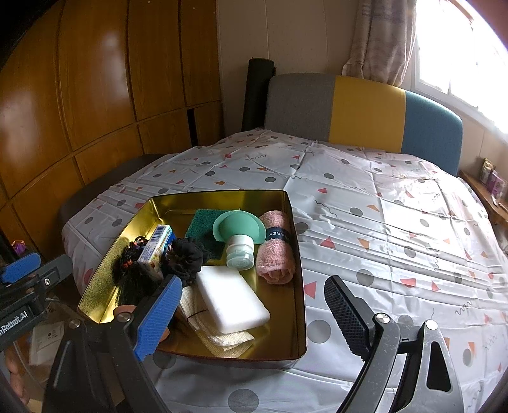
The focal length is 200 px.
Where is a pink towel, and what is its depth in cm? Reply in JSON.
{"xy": [274, 260], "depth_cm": 23.4}
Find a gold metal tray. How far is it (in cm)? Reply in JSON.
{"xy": [279, 340], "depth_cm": 19.0}
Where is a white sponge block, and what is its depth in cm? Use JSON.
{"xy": [235, 307], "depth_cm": 18.3}
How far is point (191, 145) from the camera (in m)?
1.22
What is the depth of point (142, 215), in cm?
33.5
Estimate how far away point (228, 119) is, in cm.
141.5
